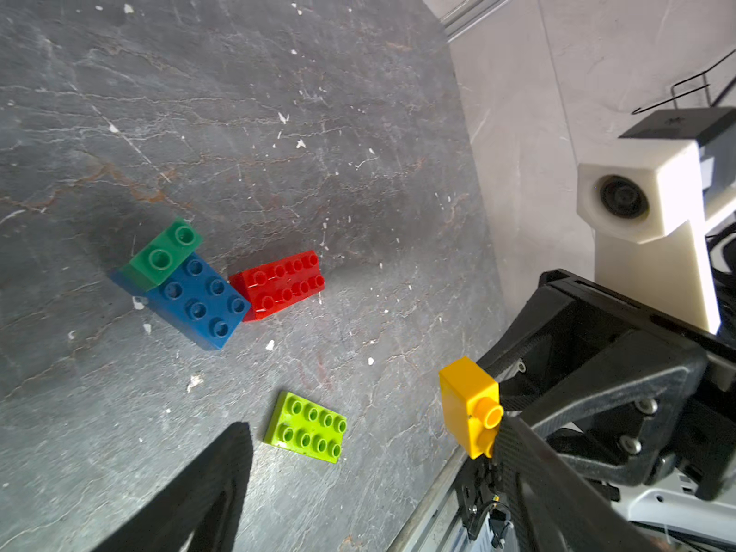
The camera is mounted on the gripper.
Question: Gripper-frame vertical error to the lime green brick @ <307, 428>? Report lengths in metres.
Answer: down by 0.112 m

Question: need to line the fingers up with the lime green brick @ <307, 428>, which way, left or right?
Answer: left

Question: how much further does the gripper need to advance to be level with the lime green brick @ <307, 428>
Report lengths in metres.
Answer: 0.088 m

